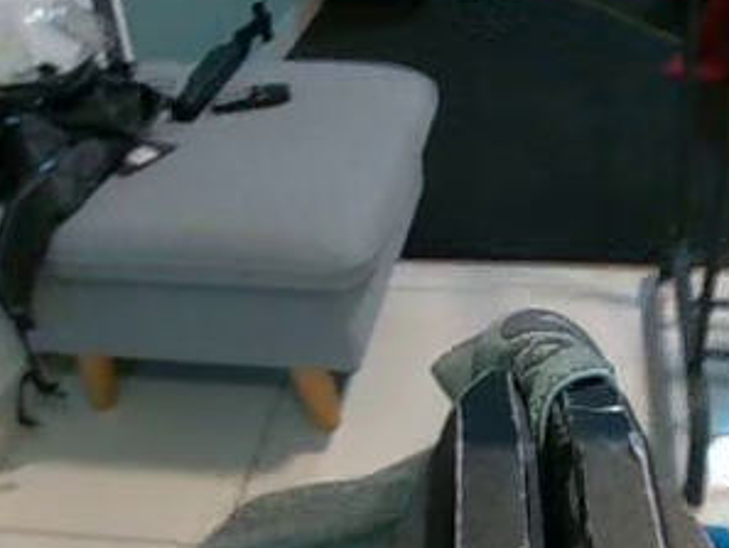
1. What depth would a depth sensor at the camera report for the surface at (700, 431)? No need to be exact.
The estimated depth of the surface at (700, 431) from the camera is 1.2 metres.
2. Let me know the depth of the surface at (30, 136). No need to be exact.
The surface at (30, 136) lies at roughly 1.2 metres from the camera.
3. the surface at (141, 185) further than 0.6 metres from cam
Return a boolean.
True
4. What's the distance from my viewpoint to the surface at (369, 305)? No need to be exact.
The surface at (369, 305) lies at roughly 1.3 metres from the camera.
5. Along the viewing direction, how far away is the surface at (89, 141)? No need to be exact.
Along the camera's viewing axis, the surface at (89, 141) is 1.2 metres out.
6. From the surface at (30, 136), how far is the surface at (700, 431)? No need to be exact.
A straight line from the surface at (30, 136) to the surface at (700, 431) would be 0.9 metres long.
7. Camera distance of the surface at (84, 173)? No need to be exact.
The surface at (84, 173) is at a depth of 1.2 metres.
